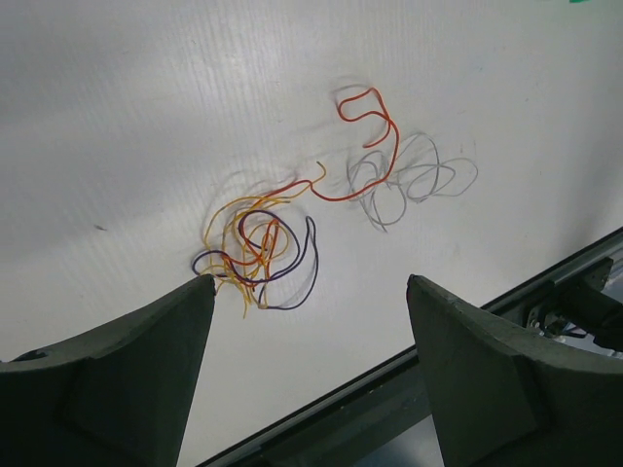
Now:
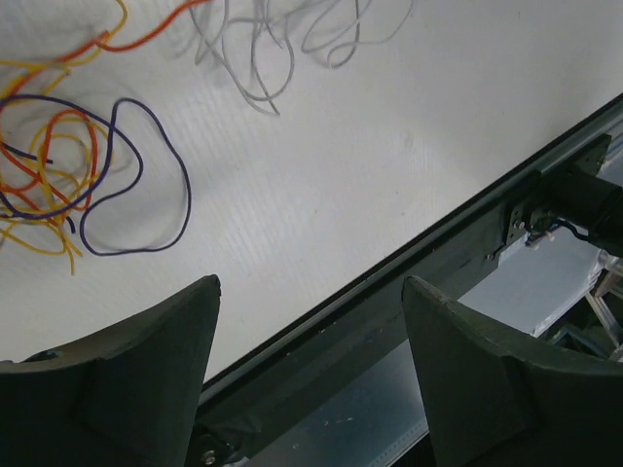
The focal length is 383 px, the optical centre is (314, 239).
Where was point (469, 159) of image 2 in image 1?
[498, 269]
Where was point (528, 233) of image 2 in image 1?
[539, 334]
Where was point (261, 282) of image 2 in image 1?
[340, 343]
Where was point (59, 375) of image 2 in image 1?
on the gripper
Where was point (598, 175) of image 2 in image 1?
[602, 291]
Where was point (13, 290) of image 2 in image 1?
hidden
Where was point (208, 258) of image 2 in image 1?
[312, 318]
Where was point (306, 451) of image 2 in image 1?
out of view
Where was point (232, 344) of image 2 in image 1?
[307, 390]
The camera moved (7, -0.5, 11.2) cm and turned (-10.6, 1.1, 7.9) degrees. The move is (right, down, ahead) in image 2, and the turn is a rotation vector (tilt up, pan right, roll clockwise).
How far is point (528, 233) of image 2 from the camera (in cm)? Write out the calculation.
Same point in image 1: (539, 334)
Lens distortion: small
Corrected for the turn = (539, 334) rotated by (10.6, -1.1, -7.9) degrees = (530, 231)
Parallax in x = 530 - 528 = 2 px, too small to triangulate
Estimated depth: about 53.5 cm
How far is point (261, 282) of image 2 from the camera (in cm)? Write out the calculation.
Same point in image 1: (340, 343)
Lens distortion: small
Corrected for the turn = (340, 343) rotated by (10.6, -1.1, -7.9) degrees = (341, 266)
Parallax in x = 341 - 261 = 80 px
Pixels from centre = 341 - 314 = 27 px
Depth = (focal length * move right - pixels from centre * move ahead) / parallax = (383 * 7 - 27 * 11.2) / 80 = (2681 - 302.4) / 80 = 2378.6 / 80 = 29.7 cm
